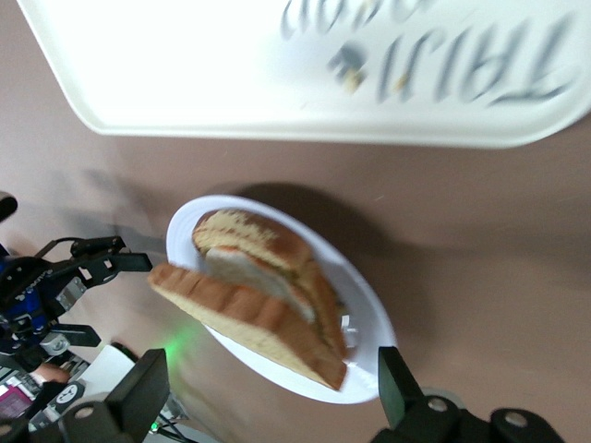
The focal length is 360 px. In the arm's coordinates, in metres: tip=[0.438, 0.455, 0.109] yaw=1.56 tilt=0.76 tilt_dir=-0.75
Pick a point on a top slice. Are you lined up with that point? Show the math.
Top slice: at (242, 318)
Going straight down, the gripper lands at: (369, 226)
Error right in the picture: about -0.052 m
Error up in the picture: about -0.046 m
Picture right, in the arm's axes = (cos(yaw), sin(yaw)) = (cos(1.56), sin(1.56)) = (0.011, 1.000)
Picture up, in the arm's axes = (-sin(yaw), cos(yaw)) = (-1.000, 0.011)
Move = error right * picture right + error up * picture up = -0.052 * (0.011, 1.000) + (-0.046) * (-1.000, 0.011) = (0.045, -0.053) m
Target = tip + move = (0.438, 0.455) + (0.045, -0.053) = (0.483, 0.402) m
Length of the move = sqrt(0.045^2 + (-0.053)^2) = 0.070 m
Lined up (within 0.02 m)? 0.070 >= 0.02, so no
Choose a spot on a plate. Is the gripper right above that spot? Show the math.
Plate: at (371, 318)
Going straight down, the gripper lands at: (369, 226)
Error right in the picture: about 0.020 m
Error up in the picture: about -0.052 m
Picture right, in the arm's axes = (cos(yaw), sin(yaw)) = (cos(1.56), sin(1.56)) = (0.011, 1.000)
Picture up, in the arm's axes = (-sin(yaw), cos(yaw)) = (-1.000, 0.011)
Move = error right * picture right + error up * picture up = 0.020 * (0.011, 1.000) + (-0.052) * (-1.000, 0.011) = (0.052, 0.019) m
Target = tip + move = (0.438, 0.455) + (0.052, 0.019) = (0.490, 0.474) m
Length of the move = sqrt(0.052^2 + 0.019^2) = 0.055 m
Lined up (within 0.02 m)? 0.055 >= 0.02, so no
